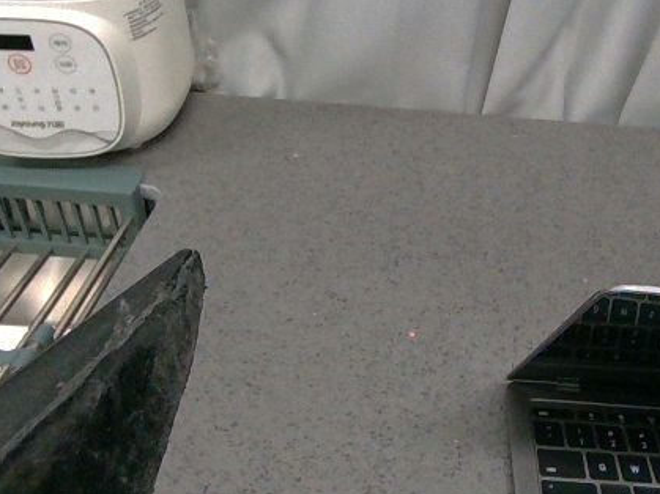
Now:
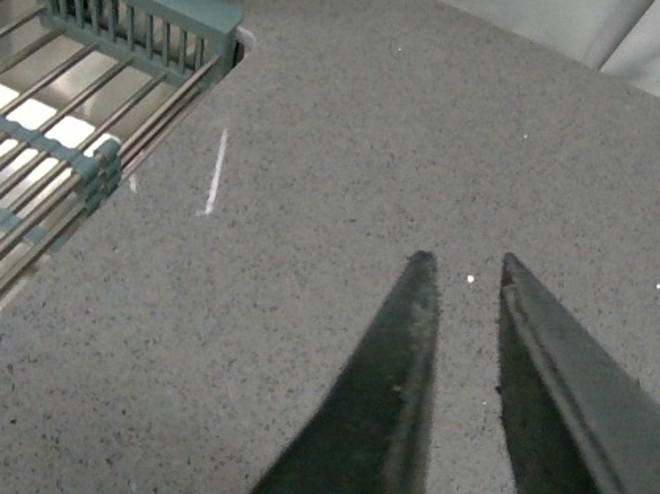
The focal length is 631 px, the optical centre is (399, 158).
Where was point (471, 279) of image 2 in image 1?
[413, 333]
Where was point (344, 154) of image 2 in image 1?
[267, 264]
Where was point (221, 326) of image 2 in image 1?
[188, 458]
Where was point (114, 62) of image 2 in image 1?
[35, 257]
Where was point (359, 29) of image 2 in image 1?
[254, 150]
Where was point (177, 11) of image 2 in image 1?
[80, 190]
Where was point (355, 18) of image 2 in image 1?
[247, 142]
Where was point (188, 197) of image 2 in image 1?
hidden
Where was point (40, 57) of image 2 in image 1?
out of view
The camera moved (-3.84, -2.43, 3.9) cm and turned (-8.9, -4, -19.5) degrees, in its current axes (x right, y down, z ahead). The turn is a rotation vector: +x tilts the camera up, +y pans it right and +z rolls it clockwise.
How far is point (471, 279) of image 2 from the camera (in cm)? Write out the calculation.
Match in image 1: (413, 333)
Lens distortion: small
Without the rotation = (413, 333) rotated by (8.9, 4, 19.5) degrees = (414, 235)
Disparity in x = 414 - 471 = -57 px
Pixels from centre = 414 - 399 = 15 px
Depth = (focal length * move right - pixels from centre * move ahead) / disparity = (631 * (-3.84) - 15 * 3.9) / (-57) = (-2423.04 - 58.5) / (-57) = -2481.54 / (-57) = 43.5 cm
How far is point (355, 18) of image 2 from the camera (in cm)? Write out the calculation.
Match in image 1: (247, 142)
Lens distortion: small
Without the rotation = (247, 142) rotated by (8.9, 4, 19.5) degrees = (320, 2)
Disparity in x = 320 - 355 = -35 px
Pixels from centre = 320 - 399 = -79 px
Depth = (focal length * move right - pixels from centre * move ahead) / disparity = (631 * (-3.84) - (-79) * 3.9) / (-35) = (-2423.04 - (-308.1)) / (-35) = -2114.94 / (-35) = 60.4 cm
